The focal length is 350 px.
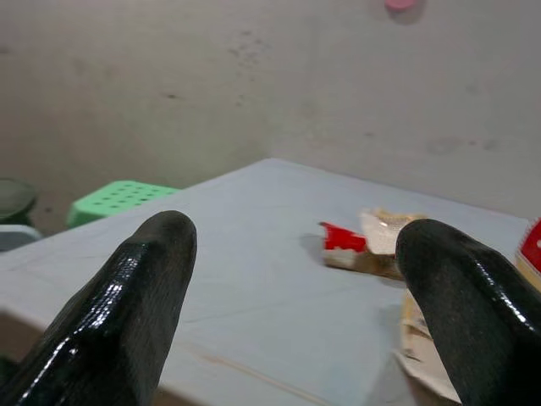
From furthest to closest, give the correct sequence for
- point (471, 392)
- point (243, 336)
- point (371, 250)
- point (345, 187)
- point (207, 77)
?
point (207, 77) > point (345, 187) > point (371, 250) > point (243, 336) > point (471, 392)

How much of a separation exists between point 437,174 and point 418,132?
0.120 m

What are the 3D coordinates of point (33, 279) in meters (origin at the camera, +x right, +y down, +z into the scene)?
(-0.187, 0.060, 0.273)

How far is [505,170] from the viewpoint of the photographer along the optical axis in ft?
2.813

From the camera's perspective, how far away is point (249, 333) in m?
0.258

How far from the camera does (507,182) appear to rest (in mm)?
861

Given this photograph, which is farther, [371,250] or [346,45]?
[346,45]

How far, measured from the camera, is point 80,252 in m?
0.325

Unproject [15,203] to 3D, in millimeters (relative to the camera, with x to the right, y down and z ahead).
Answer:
(-628, 0, 851)

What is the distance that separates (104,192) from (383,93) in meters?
0.770

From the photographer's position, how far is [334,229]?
0.411 m

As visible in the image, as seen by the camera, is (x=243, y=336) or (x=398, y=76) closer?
(x=243, y=336)

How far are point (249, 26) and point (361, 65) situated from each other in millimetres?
317

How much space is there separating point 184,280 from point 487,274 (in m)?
0.072

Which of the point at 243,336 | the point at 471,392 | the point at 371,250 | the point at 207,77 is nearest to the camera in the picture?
the point at 471,392

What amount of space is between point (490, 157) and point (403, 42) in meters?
0.364

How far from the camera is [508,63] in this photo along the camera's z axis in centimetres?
83.0

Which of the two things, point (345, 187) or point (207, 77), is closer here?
point (345, 187)

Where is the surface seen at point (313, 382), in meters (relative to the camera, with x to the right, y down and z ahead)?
(0.029, 0.118, 0.225)

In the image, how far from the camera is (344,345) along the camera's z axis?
0.265m

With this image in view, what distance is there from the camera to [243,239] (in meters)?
0.417

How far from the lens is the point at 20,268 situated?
28.4cm
